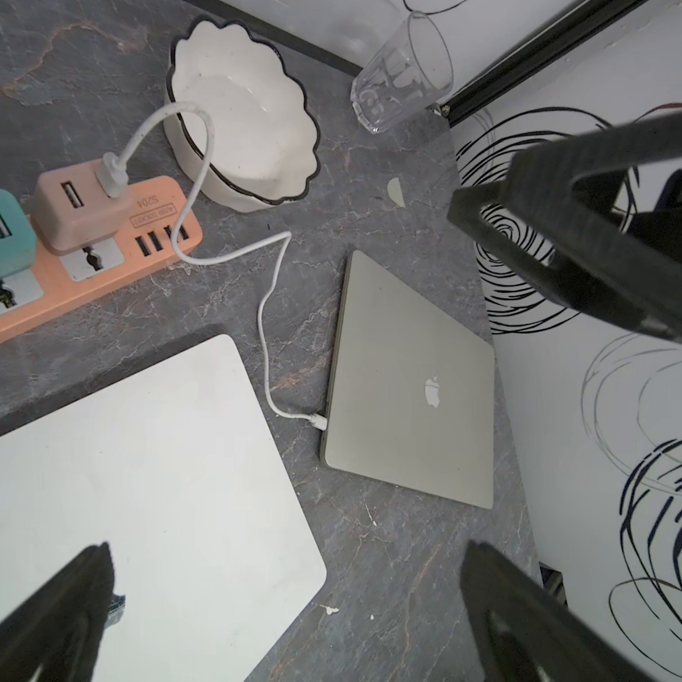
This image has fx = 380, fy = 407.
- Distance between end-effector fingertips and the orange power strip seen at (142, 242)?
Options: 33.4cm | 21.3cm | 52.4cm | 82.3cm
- 21.3cm
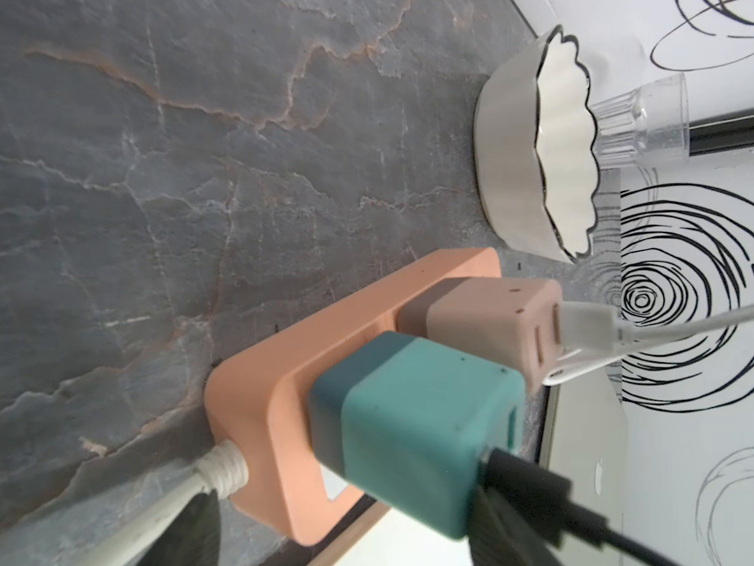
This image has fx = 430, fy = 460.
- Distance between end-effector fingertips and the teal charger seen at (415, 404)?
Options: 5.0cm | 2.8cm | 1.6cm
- 2.8cm
